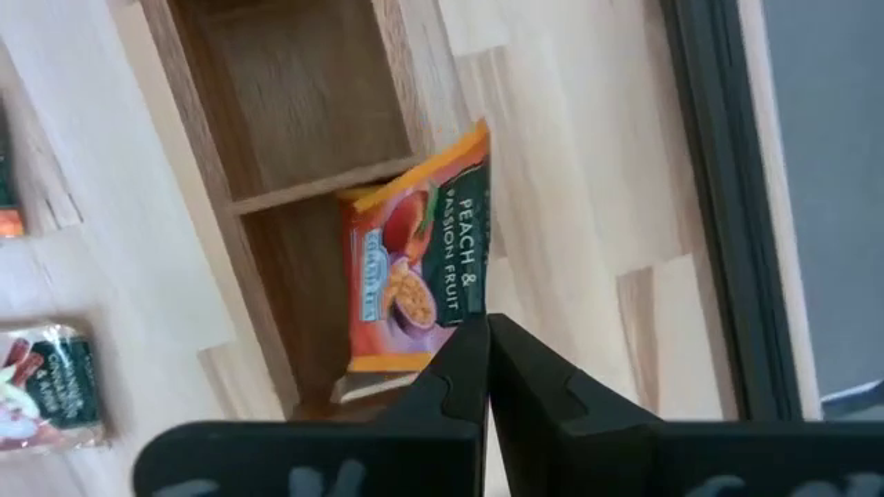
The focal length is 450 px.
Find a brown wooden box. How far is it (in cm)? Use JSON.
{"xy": [314, 80], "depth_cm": 18.6}
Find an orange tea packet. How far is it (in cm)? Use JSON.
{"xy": [419, 218], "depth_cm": 14.0}
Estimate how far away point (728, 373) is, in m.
0.23
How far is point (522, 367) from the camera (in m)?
0.08
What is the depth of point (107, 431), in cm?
20.8
